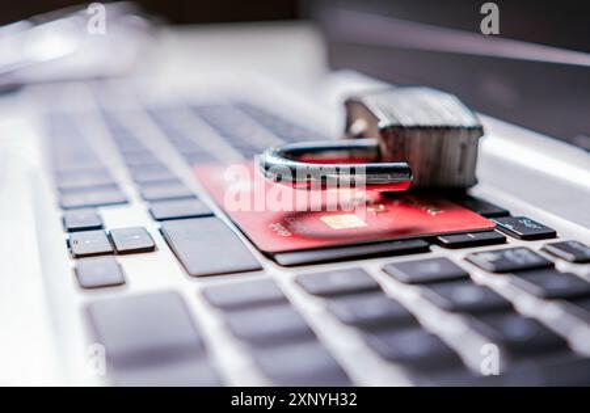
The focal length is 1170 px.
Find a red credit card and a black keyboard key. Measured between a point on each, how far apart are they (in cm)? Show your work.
Red credit card: at (327, 213), depth ≈ 28.4 cm
Black keyboard key: at (352, 252), depth ≈ 25.8 cm
Offset across the image ≈ 1.0 cm
Depth offset = 28.4 - 25.8 = 2.6 cm
Distance = sqrt(offset across the image^2 + depth offset^2) = sqrt(1.0^2 + 2.6^2) = 2.8 cm
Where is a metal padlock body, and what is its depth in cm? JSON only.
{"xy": [420, 133], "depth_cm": 29.4}
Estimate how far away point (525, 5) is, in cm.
35.0
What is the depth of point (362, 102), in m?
0.31
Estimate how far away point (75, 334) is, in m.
0.23
